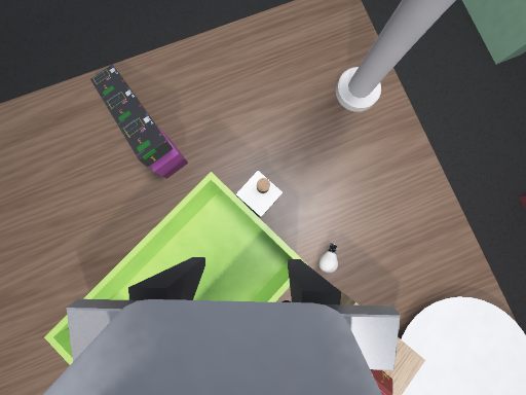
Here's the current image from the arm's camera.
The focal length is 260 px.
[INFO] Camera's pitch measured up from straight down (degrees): 7 deg
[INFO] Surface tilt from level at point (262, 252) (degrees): 0 deg
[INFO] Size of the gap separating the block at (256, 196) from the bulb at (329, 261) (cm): 13.1 centimetres
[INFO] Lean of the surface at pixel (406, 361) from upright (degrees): 90 deg
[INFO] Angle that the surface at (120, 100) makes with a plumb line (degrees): 69 deg
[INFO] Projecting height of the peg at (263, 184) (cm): 3.2 centimetres
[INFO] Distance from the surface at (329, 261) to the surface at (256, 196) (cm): 18.0 centimetres
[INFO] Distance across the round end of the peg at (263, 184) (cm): 2.4 centimetres
